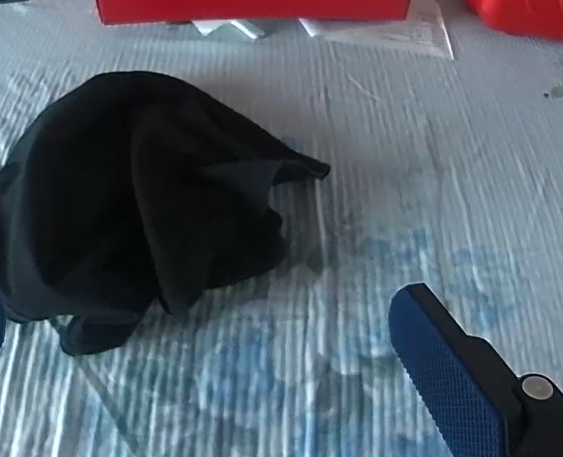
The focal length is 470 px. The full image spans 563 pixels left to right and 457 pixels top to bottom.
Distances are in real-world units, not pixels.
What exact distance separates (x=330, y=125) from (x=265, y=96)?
7.6 cm

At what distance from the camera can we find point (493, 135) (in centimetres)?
47.7

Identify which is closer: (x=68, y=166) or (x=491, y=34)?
(x=68, y=166)

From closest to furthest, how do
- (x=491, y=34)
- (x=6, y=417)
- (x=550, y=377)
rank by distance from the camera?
(x=6, y=417)
(x=550, y=377)
(x=491, y=34)

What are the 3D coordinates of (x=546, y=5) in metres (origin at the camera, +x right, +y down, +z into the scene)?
(0.373, -0.273, 0.505)

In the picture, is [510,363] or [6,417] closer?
[6,417]

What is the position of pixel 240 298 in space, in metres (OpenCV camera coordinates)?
(-0.031, 0.056, 0.372)

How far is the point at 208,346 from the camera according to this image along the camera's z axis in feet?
1.147

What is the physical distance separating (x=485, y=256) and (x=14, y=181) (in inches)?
16.61

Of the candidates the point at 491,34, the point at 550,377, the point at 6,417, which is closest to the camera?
the point at 6,417

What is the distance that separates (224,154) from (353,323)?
0.574 ft

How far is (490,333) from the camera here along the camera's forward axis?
0.370 m

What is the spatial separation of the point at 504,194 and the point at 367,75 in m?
0.205

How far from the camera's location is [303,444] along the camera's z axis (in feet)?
1.041

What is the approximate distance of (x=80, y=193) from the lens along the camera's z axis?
334mm

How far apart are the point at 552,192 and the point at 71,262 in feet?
1.529

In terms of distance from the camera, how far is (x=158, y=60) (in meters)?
0.500

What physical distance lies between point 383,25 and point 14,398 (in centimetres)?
58.0

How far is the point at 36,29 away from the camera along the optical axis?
51.9 centimetres

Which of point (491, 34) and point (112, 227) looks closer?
point (112, 227)

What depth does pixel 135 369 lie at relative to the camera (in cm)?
33.3

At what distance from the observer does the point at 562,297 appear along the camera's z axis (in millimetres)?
388

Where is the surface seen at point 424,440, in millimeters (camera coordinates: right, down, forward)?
(114, 166, 324)
